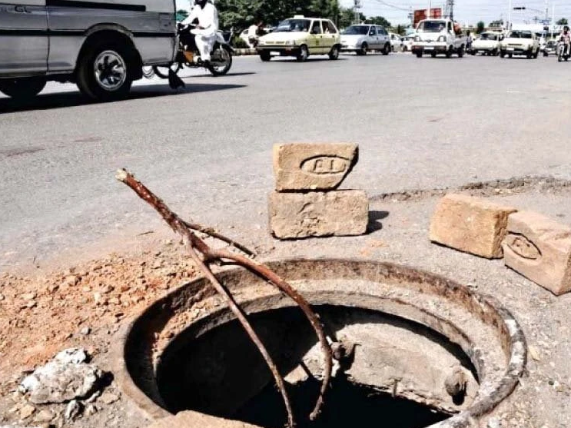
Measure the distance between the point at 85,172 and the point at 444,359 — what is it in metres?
3.69

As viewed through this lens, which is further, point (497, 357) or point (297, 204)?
point (297, 204)

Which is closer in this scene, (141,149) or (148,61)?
(141,149)

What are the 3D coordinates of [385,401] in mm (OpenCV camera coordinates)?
(679, 1274, 4040)

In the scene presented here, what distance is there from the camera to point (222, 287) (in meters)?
2.10

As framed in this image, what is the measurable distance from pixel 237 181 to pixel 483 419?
3.42 metres

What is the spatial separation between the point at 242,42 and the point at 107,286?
1273 inches

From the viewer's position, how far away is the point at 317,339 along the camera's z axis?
4.05 m

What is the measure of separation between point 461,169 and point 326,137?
185 cm

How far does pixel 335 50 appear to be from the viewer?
24.3 metres

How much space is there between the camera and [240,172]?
18.1 ft

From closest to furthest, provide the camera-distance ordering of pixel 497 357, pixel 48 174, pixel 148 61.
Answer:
pixel 497 357 < pixel 48 174 < pixel 148 61

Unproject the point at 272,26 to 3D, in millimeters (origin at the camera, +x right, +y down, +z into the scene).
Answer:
(-941, -13550, 43332)

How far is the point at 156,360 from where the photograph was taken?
3007mm

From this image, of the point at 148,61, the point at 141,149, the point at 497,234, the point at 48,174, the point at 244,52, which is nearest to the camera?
the point at 497,234

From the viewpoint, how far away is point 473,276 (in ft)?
11.3

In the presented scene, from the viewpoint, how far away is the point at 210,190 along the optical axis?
16.3ft

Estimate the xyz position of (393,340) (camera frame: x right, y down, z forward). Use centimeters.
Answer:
(67, 79, 371)

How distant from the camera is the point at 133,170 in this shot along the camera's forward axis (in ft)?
18.4

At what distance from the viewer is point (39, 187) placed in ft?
16.7

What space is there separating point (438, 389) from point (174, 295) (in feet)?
5.56

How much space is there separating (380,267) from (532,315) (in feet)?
3.11

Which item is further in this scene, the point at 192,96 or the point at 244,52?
the point at 244,52
